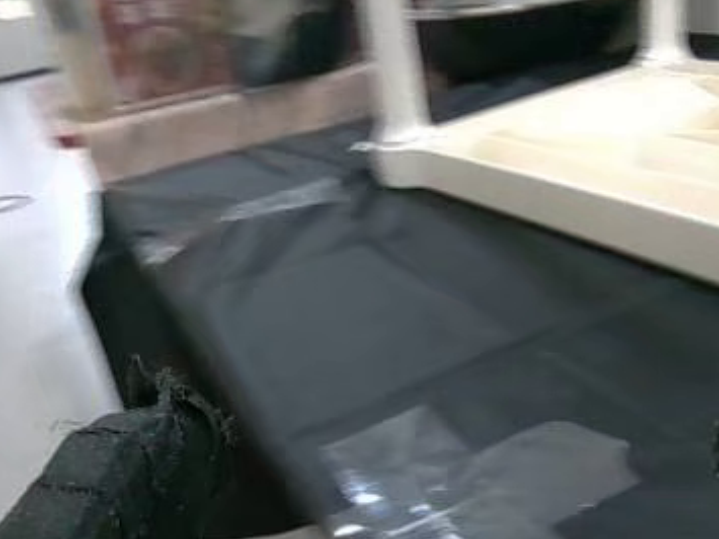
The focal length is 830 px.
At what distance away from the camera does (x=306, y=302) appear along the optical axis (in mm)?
552

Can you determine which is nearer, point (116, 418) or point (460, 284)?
point (116, 418)

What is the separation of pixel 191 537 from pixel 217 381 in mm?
421

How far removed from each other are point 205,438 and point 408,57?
0.616 m

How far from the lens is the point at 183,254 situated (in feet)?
2.224

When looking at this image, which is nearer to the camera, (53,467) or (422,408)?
(53,467)

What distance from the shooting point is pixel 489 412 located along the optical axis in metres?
0.400

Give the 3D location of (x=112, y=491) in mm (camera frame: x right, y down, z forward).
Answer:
(-23, 21, 78)

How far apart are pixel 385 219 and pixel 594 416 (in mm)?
323

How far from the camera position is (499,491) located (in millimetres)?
345

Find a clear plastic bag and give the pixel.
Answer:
[464, 513]

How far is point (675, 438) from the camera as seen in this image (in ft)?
1.163

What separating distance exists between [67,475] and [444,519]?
0.903 ft

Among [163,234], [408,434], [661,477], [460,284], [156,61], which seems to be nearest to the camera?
[661,477]

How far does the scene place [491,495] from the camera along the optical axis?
34.4 centimetres

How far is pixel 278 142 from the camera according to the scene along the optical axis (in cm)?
94.7

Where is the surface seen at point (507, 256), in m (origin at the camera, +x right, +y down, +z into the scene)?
(0.102, -0.009, 0.564)

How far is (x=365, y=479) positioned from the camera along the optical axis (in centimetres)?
37.1
